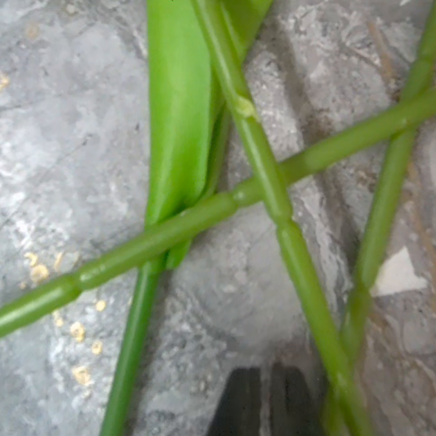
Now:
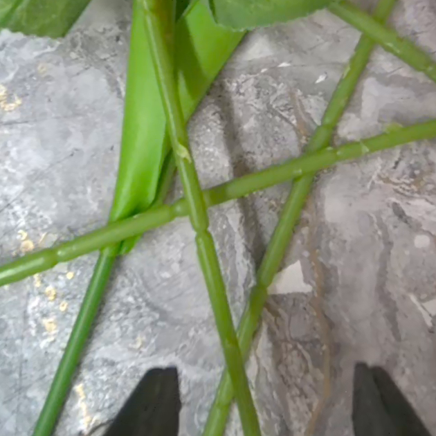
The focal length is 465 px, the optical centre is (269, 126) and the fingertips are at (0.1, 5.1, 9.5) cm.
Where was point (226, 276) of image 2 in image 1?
[311, 280]
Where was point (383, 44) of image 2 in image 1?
out of view
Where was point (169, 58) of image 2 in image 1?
out of view
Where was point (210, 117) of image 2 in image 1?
[263, 69]
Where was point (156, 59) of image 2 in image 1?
out of view
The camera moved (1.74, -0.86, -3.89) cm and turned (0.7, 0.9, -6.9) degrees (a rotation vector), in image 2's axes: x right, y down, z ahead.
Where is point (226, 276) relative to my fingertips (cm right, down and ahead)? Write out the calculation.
Same point in image 1: (311, 280)
Lens distortion: small
With the camera's turn undone = (311, 280) rotated by (-0.7, -0.9, 6.9) degrees = (285, 290)
Shift in x = 285 - 226 = 59 px
Pixels from centre = 285 - 269 = 16 px
Depth = (focal length * move right - pixels from centre * move ahead) / shift = (465 * 1.74 - 16 * (-3.89)) / 59 = (809.1 - (-62.24)) / 59 = 871.34 / 59 = 14.8 cm
Right of the camera ≈ -1.4 cm
Down from the camera ≈ 4.5 cm
Offset = (right, down, depth) - fingertips = (-1.4, 4.5, 14.8) - (0.1, 5.1, 9.5) = (-1.5, -0.6, 5.3) cm
Between the fingers? no
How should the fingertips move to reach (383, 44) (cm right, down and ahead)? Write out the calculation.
Same point in image 1: out of view, so can't triangulate
Depth by eye ≈ 13.6 cm
Right of the camera ≈ 3.3 cm
Down from the camera ≈ -2.2 cm
Offset = (right, down, depth) - fingertips = (3.3, -2.2, 13.6) - (0.1, 5.1, 9.5) = (3.2, -7.3, 4.1) cm
Between the fingers? no
